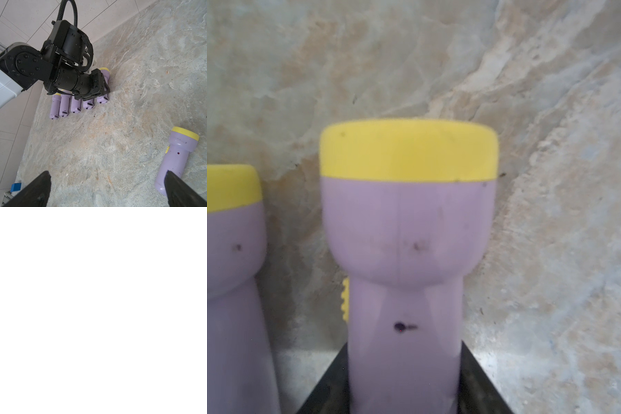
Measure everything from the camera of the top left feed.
Q: Along the approach axis only, how far from the fingertips to the lone flashlight at pixel 176,155? [millimeters] Roughly is fine.
A: around 97 millimeters
Q: Estimate how far the lone flashlight at pixel 176,155 sits to the left or right of the gripper tips. [millimeters] Roughly is fine.
A: 132 millimeters to the right
